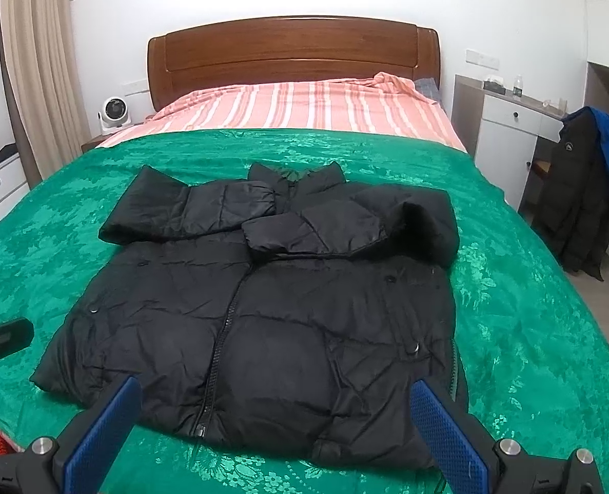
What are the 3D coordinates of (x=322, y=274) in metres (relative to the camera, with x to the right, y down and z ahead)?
(0.021, 0.030, 0.348)

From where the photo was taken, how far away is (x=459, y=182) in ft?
2.539

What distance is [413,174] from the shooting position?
2.654ft

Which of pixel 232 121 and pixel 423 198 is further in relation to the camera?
pixel 232 121

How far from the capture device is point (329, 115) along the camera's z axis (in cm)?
138.1

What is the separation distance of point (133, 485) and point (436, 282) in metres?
0.391

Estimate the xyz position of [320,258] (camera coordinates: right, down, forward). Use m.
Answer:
(0.019, 0.014, 0.379)

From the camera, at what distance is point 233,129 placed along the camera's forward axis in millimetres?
1212

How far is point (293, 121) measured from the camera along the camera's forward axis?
4.326 feet

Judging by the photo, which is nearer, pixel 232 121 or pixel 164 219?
pixel 164 219

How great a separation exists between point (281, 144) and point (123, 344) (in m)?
0.865

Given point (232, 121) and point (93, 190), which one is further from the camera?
point (232, 121)

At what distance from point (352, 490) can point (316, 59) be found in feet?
6.488

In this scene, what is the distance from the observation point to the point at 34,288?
0.413 metres

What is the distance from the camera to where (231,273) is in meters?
0.359

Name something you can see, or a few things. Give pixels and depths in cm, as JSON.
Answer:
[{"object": "brown wooden headboard", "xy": [290, 54], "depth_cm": 165.8}, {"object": "pink striped sheet", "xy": [301, 105], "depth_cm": 146.4}, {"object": "green patterned bedspread", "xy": [526, 334], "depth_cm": 33.5}, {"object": "black quilted puffer jacket", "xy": [270, 307], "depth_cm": 29.6}]

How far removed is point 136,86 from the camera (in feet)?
6.123

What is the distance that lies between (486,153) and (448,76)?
617 mm
